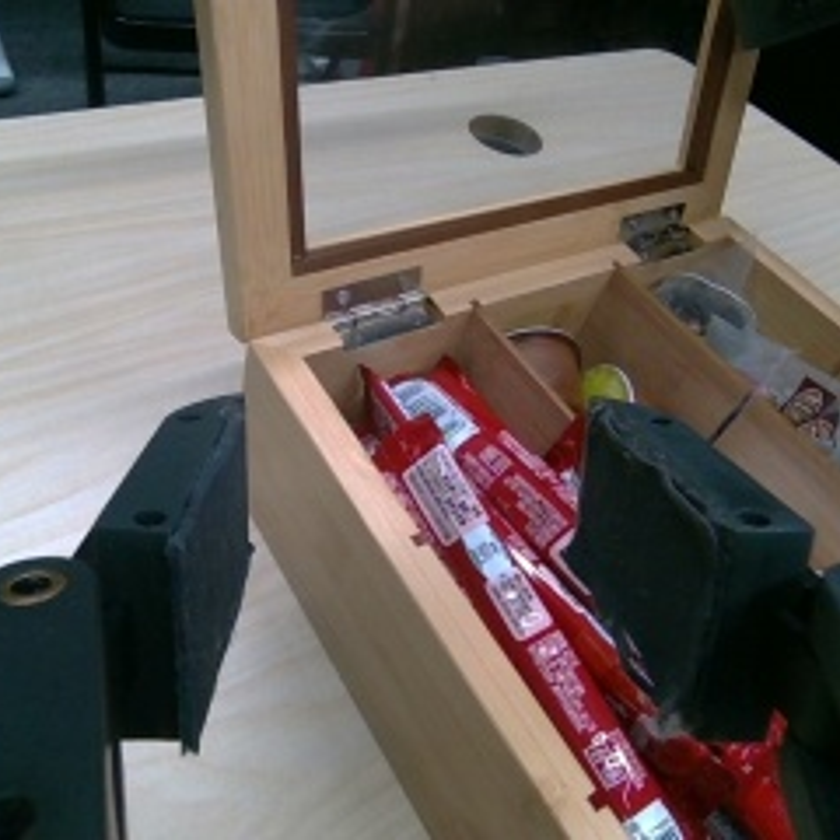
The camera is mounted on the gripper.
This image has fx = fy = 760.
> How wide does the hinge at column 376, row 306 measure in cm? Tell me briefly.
About 1.8 centimetres across.
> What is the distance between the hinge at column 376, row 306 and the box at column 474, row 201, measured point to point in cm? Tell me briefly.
Around 5.4 centimetres.
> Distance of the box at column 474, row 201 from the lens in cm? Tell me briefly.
Looks like 26.3 centimetres.
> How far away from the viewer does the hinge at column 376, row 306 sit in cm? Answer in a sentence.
It's 24.8 centimetres away.
